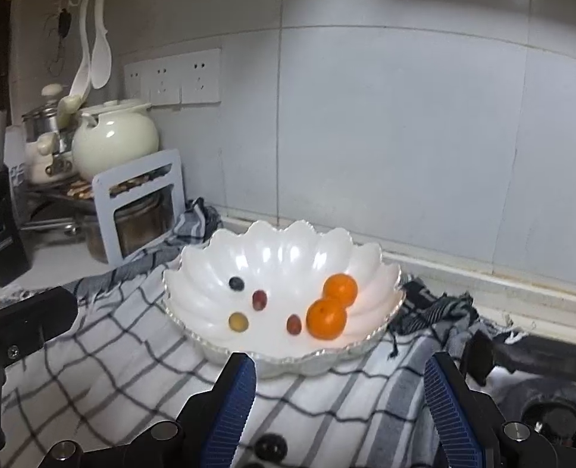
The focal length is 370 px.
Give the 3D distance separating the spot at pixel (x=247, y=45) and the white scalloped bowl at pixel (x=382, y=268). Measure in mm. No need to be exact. My estimate is 380 mm.
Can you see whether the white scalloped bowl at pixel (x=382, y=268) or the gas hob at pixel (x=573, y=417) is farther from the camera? Looks like the white scalloped bowl.
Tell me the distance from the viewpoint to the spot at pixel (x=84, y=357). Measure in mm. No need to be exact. Somewhere near 376 mm.
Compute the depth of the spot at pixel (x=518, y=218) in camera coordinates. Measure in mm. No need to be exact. About 405 mm.
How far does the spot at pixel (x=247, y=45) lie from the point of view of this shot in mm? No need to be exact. Estimated at 501 mm.
